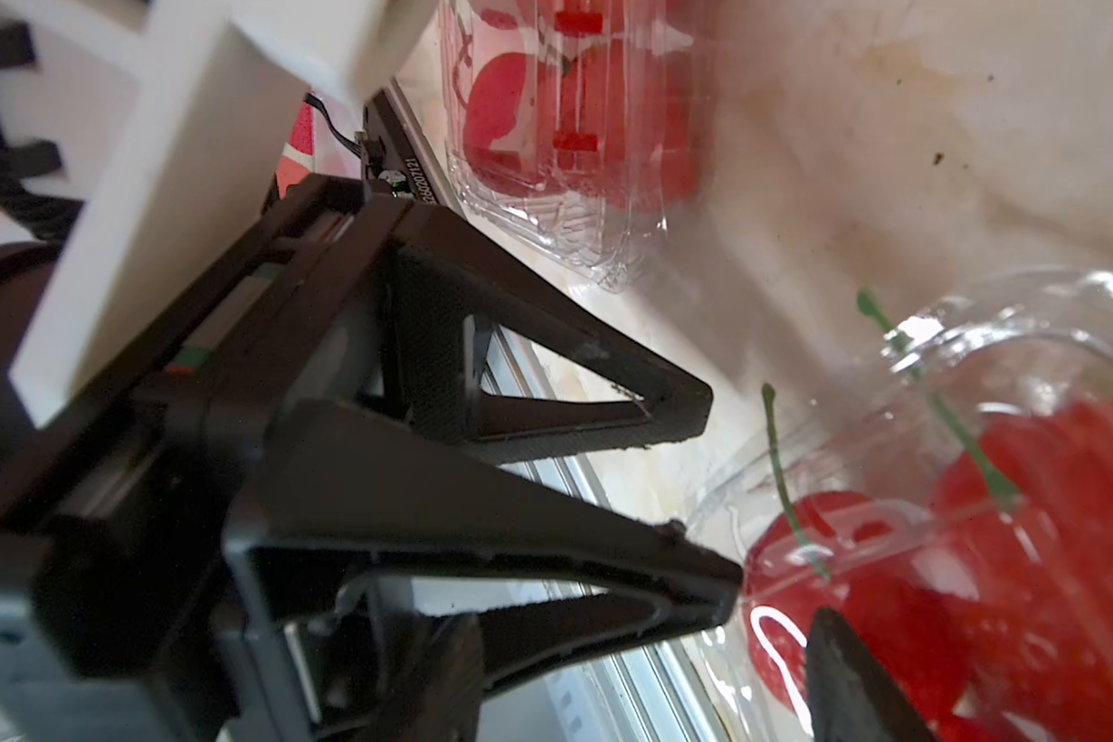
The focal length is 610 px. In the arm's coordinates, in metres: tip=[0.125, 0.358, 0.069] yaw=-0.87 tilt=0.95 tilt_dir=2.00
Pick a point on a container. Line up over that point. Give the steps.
Container: pixel (570, 6)
Going straight down, the gripper lands at: (721, 606)
Offset right in the image ≈ -0.059 m
Offset up in the image ≈ 0.099 m
Image right, in the arm's axes = (cos(yaw), sin(yaw)) = (cos(-0.87), sin(-0.87)) = (0.645, -0.764)
Image up, in the arm's axes = (-sin(yaw), cos(yaw)) = (0.764, 0.645)
Move = offset right · image right + offset up · image up = -0.059 · (0.645, -0.764) + 0.099 · (0.764, 0.645) = (0.038, 0.109) m
New position = tip + move = (0.125, 0.358) + (0.038, 0.109) = (0.163, 0.467) m
Distance to move = √(0.038² + 0.109²) = 0.115 m
Already lined up (within 0.02 m)? 0.115 ≥ 0.02, so no
